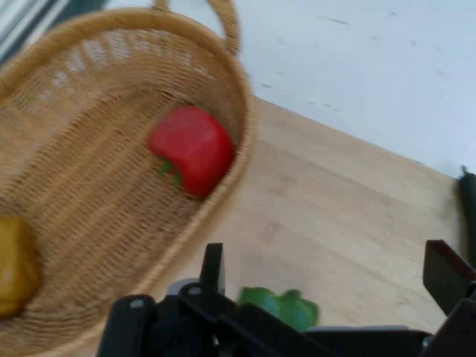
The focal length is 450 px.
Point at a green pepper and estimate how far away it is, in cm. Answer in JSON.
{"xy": [282, 306], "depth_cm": 33.2}
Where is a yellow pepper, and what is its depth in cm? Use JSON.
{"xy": [15, 263], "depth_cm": 38.6}
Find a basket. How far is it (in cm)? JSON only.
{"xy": [238, 111], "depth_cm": 41.6}
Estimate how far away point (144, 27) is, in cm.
45.5
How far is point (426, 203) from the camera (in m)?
0.40
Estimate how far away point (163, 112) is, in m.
0.48
